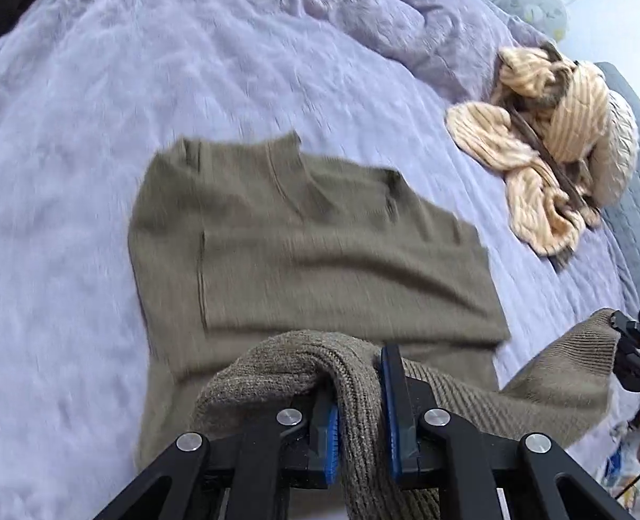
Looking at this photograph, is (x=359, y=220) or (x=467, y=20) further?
(x=467, y=20)

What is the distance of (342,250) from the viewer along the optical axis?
0.308m

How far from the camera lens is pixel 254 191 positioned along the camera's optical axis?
281 millimetres

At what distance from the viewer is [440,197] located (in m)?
0.443

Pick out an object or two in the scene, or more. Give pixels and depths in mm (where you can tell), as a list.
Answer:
- crumpled cream striped garment [546,131]: 586 mm
- bed [70,226]
- olive sweater [308,247]: 291 mm
- purple blanket [44,173]

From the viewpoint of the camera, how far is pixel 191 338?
0.214m

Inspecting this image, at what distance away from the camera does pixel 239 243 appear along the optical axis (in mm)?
259

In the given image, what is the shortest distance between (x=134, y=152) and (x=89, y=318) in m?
0.138

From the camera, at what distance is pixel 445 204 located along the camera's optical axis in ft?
1.449

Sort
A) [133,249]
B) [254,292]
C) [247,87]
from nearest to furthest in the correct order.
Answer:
[133,249], [254,292], [247,87]

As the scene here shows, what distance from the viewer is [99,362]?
0.590 feet

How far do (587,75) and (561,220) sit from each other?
36.7 cm

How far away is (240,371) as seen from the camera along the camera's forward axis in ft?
0.359

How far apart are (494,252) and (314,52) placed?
1.380 ft

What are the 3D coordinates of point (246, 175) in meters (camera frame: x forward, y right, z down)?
(0.280, -0.067, -0.075)

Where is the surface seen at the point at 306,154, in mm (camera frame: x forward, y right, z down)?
(332, -16, -111)

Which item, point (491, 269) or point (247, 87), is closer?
point (247, 87)

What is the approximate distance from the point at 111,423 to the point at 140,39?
36.7 cm
